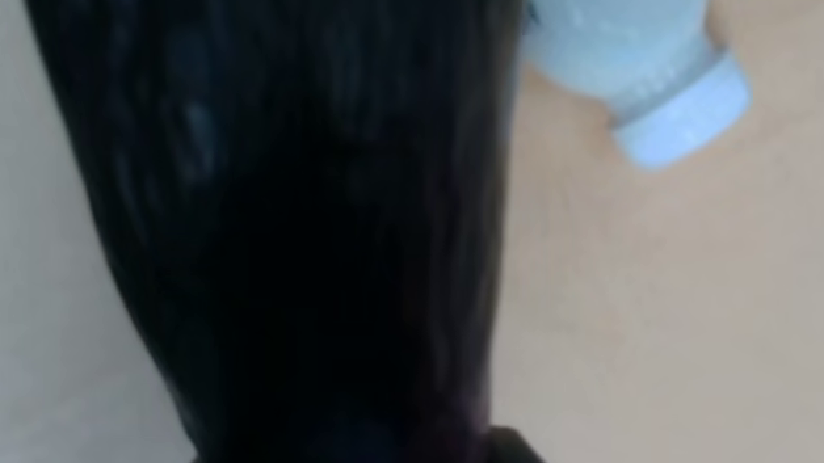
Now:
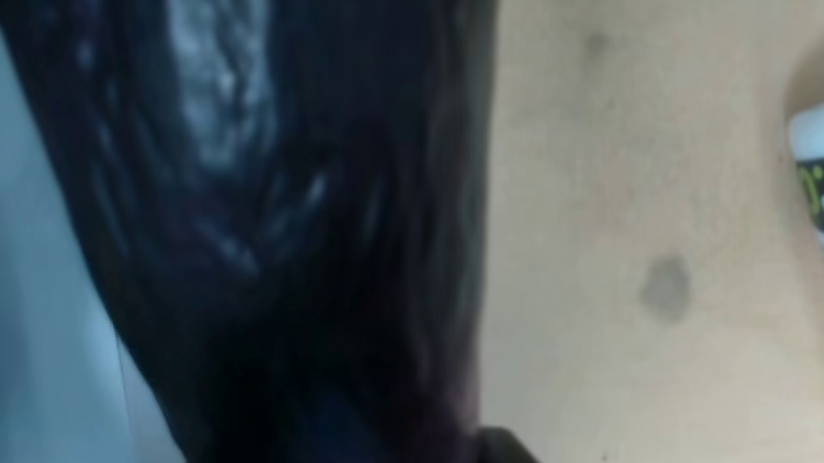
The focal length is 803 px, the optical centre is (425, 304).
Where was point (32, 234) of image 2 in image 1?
out of view
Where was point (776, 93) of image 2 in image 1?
out of view
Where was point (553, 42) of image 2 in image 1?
out of view
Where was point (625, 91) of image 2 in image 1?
out of view
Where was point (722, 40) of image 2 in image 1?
out of view
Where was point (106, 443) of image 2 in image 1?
out of view
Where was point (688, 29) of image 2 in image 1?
out of view
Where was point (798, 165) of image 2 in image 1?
out of view
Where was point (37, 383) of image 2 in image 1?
out of view
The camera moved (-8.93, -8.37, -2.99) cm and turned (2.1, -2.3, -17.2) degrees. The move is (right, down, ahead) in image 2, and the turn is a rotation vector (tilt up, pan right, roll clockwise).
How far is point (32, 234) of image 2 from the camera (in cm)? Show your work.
In image 1: out of view, so can't triangulate
Depth by eye ≈ 46.3 cm
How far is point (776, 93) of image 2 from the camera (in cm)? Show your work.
In image 1: out of view, so can't triangulate
Depth by eye ≈ 28.4 cm
